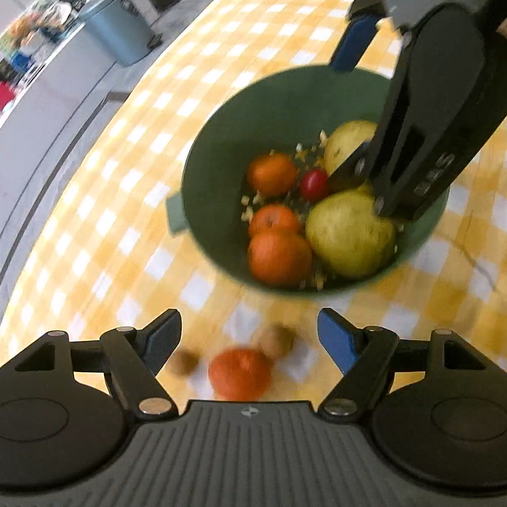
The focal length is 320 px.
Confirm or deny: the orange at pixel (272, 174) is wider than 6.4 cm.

no

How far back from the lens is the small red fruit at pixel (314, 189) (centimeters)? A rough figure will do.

26

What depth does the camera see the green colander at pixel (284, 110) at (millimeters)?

274

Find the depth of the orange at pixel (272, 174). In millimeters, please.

265

